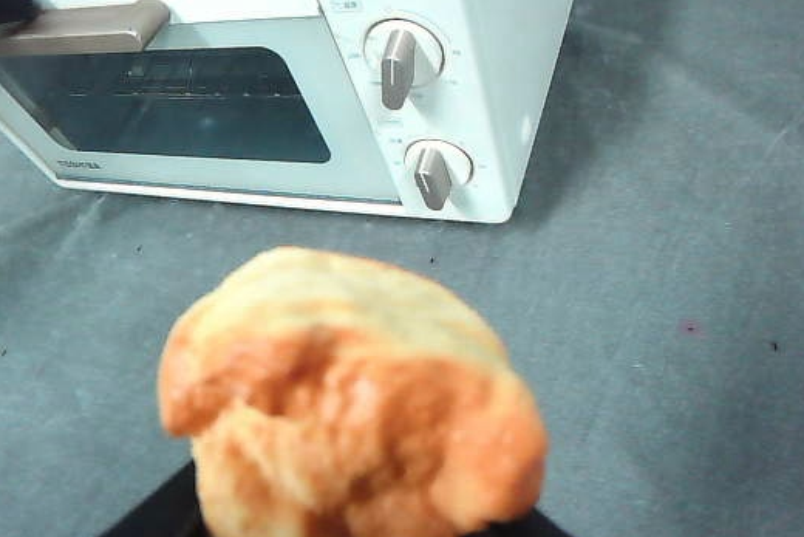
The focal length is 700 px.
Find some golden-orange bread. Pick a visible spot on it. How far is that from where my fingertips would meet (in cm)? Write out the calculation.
Where the fingertips would meet: pixel (334, 447), depth ~ 12.3 cm
Golden-orange bread: pixel (356, 412), depth ~ 7.8 cm
Forward = object depth - fingertip depth = 7.8 - 12.3 = -4.5 cm
Right of the fingertips ~ 0.2 cm
Down from the fingertips ~ -1.5 cm
Distance = sqrt(forward**2 + right**2 + down**2) = sqrt((-4.5)**2 + 0.2**2 + (-1.5)**2) = 4.7 cm
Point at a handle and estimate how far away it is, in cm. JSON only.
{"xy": [98, 30], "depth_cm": 33.0}
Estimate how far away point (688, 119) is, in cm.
42.2
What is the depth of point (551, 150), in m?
0.44
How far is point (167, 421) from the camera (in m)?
0.09
